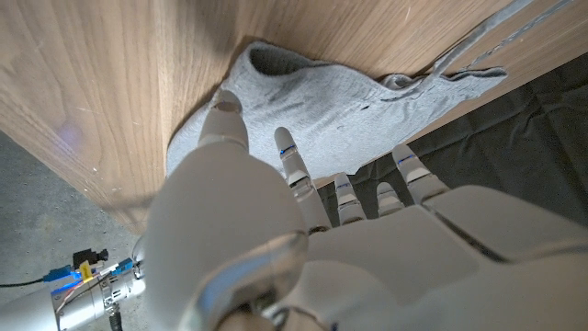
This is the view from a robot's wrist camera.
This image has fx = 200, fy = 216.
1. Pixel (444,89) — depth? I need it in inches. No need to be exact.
Depth: 11 inches.
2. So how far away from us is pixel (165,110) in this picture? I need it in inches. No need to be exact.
It's 8 inches away.
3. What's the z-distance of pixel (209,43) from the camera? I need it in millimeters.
Somewhere near 144 millimeters.
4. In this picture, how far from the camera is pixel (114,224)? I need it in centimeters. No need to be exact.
It's about 72 centimeters away.
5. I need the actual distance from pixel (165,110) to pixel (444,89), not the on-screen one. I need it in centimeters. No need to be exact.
Estimated: 35 centimeters.
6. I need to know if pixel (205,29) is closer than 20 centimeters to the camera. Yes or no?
Yes
